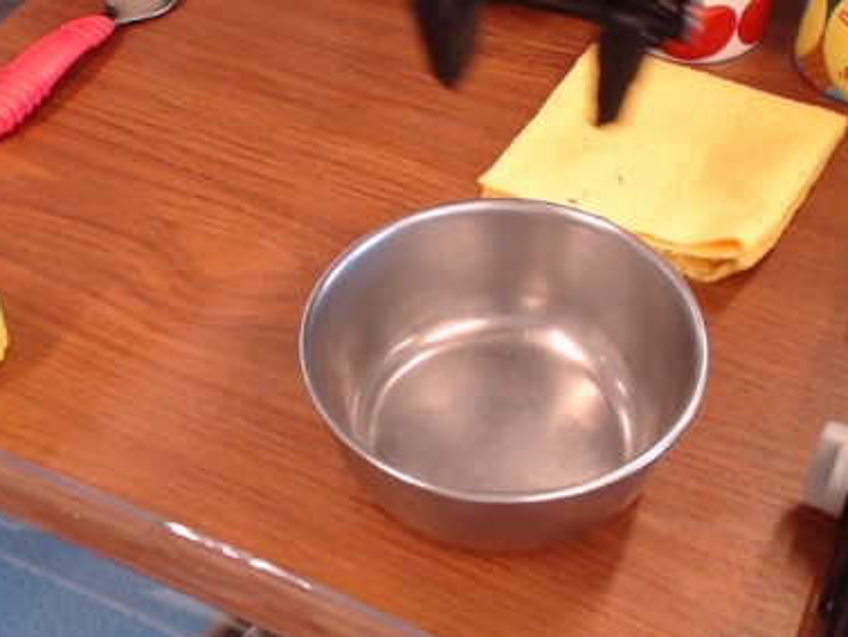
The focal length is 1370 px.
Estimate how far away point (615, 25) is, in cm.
41.6
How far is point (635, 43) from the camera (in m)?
0.418
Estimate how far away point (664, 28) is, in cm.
42.2
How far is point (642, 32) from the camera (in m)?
0.415
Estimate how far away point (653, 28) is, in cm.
42.3
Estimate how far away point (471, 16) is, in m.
0.467
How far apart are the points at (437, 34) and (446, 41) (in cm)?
0.4
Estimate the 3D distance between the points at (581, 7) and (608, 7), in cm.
1.2
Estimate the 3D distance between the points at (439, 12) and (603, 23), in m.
0.056
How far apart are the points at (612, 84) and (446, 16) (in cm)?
5.8
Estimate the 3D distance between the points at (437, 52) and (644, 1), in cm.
7.6
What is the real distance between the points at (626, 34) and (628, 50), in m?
0.006
